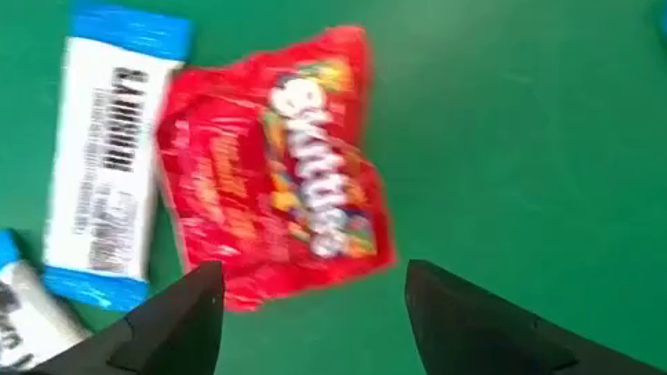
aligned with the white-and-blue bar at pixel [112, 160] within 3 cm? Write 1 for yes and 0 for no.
0
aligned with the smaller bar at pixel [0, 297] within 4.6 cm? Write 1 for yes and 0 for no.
0
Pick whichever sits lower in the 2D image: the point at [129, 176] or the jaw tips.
the jaw tips
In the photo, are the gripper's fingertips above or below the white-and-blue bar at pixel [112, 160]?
below
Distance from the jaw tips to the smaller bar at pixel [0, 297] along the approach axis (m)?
0.025
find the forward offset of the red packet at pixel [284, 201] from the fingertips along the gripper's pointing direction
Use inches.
1.4
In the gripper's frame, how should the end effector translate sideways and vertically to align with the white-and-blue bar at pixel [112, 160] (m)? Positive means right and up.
(-0.061, 0.022)
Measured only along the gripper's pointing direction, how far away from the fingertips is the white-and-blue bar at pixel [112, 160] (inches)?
1.4
